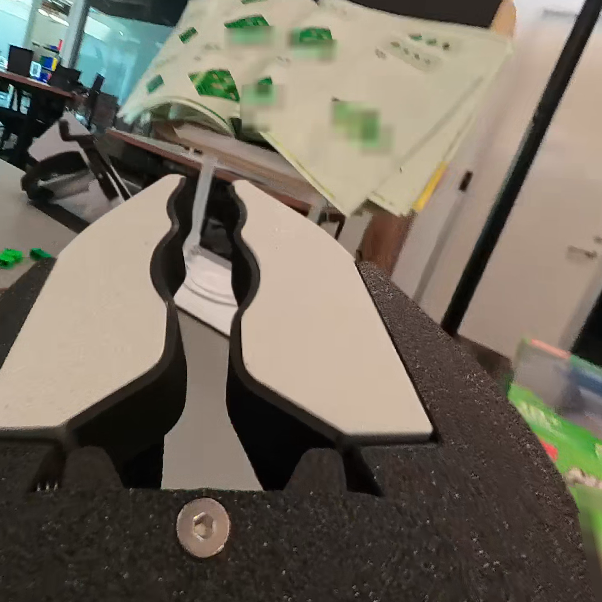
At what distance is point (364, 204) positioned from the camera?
39.0 cm

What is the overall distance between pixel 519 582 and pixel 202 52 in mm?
481

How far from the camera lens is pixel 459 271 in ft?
12.347

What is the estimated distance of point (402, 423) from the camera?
7.3 cm

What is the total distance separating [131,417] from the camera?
68 mm

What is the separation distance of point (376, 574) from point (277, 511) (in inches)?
0.43

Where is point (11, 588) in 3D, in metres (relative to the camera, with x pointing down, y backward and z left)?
(0.028, -0.046, 0.029)

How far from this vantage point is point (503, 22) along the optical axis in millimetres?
396

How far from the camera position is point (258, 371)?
75 millimetres

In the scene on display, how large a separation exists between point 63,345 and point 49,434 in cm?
1.5

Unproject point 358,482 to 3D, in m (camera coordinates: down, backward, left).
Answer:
(0.023, -0.069, -0.006)

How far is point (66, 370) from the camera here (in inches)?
2.66

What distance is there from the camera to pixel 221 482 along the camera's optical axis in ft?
0.837

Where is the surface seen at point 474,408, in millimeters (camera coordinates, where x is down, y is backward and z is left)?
(14, -77, -24)

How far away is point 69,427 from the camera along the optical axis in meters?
0.062
